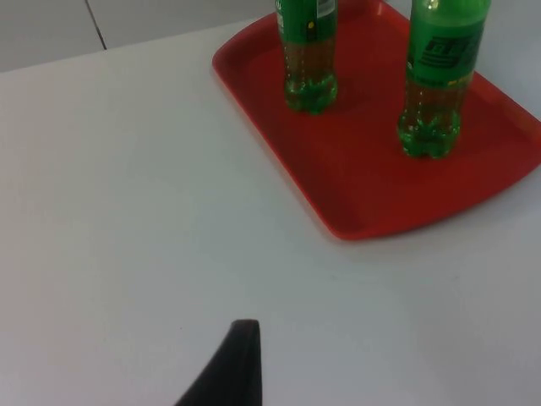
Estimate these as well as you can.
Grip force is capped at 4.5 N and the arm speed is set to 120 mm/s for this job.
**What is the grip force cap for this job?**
4.5 N

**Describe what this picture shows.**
Two green bottles, with their tops out of view, stand on a red tray on a white table, and a dark shape pokes in at the bottom edge.

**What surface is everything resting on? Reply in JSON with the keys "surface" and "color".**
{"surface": "table", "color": "white"}

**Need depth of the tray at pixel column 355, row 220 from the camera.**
About 49.1cm

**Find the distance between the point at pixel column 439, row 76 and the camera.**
About 45.4cm

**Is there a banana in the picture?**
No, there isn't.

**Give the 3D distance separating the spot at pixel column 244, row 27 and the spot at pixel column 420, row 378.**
About 52.0cm

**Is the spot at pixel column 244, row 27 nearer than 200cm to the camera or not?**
Yes

